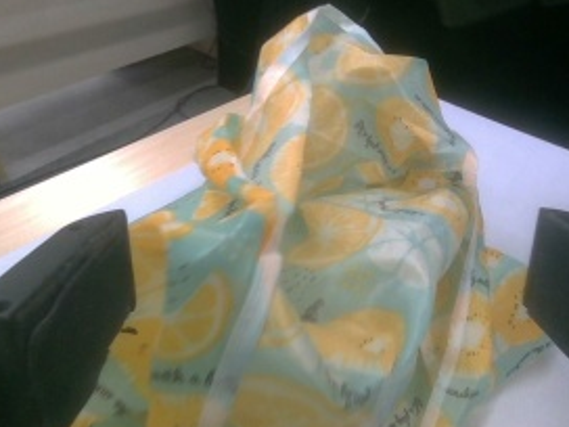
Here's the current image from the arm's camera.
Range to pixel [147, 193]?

0.38 metres.

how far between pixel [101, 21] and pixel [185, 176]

1.28 metres.

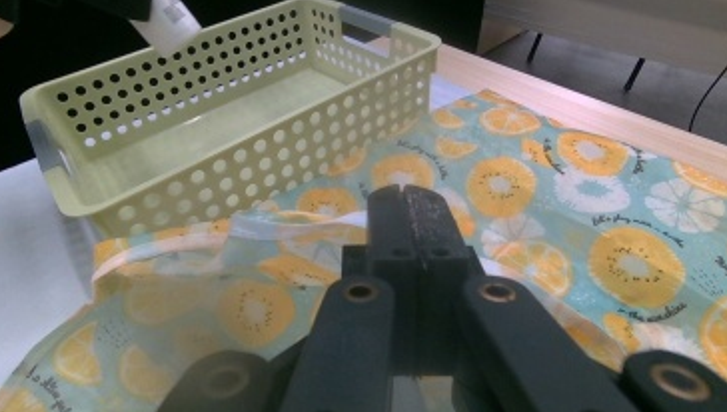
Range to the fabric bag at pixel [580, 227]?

0.27 metres.

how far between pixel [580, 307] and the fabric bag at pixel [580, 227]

0.05 metres.

